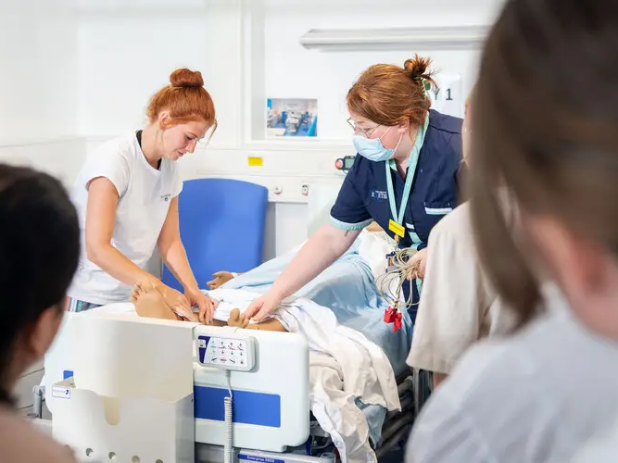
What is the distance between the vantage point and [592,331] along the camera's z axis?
627mm

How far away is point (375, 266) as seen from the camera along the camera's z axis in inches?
146

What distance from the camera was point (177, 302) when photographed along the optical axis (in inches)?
108

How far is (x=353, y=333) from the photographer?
9.35ft

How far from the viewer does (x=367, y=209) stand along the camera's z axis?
117 inches

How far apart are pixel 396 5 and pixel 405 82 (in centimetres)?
214

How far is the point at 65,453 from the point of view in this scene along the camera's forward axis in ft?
2.33

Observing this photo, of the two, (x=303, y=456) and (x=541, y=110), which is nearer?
(x=541, y=110)

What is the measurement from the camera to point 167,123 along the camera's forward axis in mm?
3104

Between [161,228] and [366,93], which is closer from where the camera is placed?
[366,93]

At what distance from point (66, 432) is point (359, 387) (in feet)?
2.89

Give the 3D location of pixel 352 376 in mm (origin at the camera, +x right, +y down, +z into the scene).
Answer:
(138, 458, 2587)

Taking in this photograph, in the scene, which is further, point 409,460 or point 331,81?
point 331,81

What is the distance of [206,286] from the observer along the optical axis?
16.0 ft

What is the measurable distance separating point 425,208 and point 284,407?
3.01ft

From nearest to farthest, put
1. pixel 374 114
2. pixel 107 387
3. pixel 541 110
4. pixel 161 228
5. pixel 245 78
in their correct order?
pixel 541 110 < pixel 107 387 < pixel 374 114 < pixel 161 228 < pixel 245 78

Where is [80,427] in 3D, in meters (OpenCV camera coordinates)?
(-0.61, 0.52, 2.19)

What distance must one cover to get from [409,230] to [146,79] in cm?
281

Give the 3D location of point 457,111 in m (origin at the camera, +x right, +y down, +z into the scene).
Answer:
(0.82, -0.67, 4.53)

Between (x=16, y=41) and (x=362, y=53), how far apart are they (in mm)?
1961

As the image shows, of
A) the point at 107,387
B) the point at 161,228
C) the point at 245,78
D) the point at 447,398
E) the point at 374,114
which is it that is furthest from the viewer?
the point at 245,78

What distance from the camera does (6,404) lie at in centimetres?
101

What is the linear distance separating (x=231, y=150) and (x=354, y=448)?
109 inches
